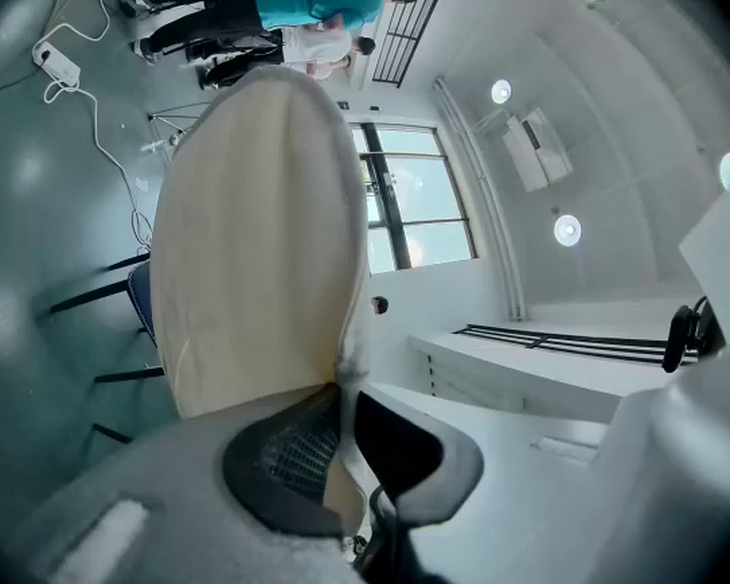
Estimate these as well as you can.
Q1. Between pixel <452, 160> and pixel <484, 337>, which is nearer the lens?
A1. pixel <484, 337>

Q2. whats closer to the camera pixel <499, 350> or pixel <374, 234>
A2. pixel <499, 350>

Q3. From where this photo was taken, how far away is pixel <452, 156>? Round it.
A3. 3.9 m

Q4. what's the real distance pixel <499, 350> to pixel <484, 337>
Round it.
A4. 1.0 m

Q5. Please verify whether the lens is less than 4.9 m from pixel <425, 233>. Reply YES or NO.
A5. YES

